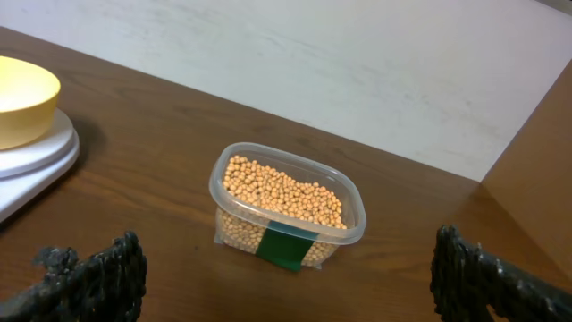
Would the horizontal pixel coordinate of the centre be smaller than that of the pale-yellow bowl at column 29, row 83? Format: JSON -> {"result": "no"}
With pixel x increasing to the right, is the pale-yellow bowl at column 29, row 83's x-coordinate minus the image centre's x negative or positive? Format: JSON -> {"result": "negative"}
Is there more horizontal room between the scale at column 34, row 162 and the left edge of the photo than between it and the right edge? Format: JSON -> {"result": "no"}
